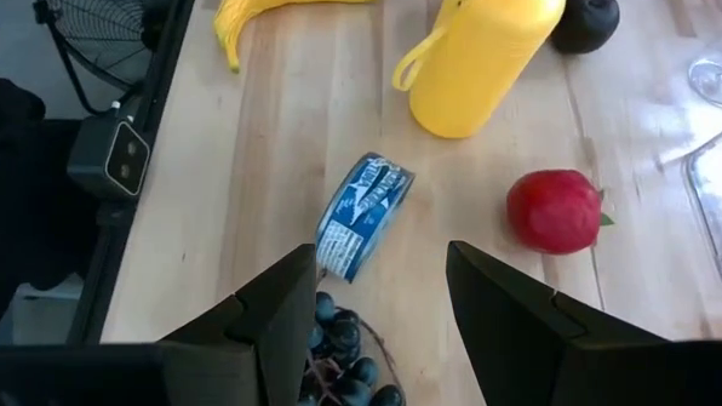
Q1. What's the camera's distance to the grapes at pixel (x=344, y=370)? In cm, please. Round it. Answer in a sentence.
A1. Its depth is about 25 centimeters.

Q2. How much larger is the depth of the spot at pixel (x=348, y=1) than that of the blue-labelled can at pixel (x=361, y=216)? In cm, please. Round it. Tell me briefly.
A2. Roughly 17 centimeters.

Q3. Is the red apple at pixel (x=554, y=210) more in the foreground than the spot at pixel (x=413, y=235)? Answer yes or no.
A3. yes

Q4. Camera-to-spot at pixel (x=268, y=371) range? In cm, please. Round it. Answer in a sentence.
A4. It's 6 centimeters away.

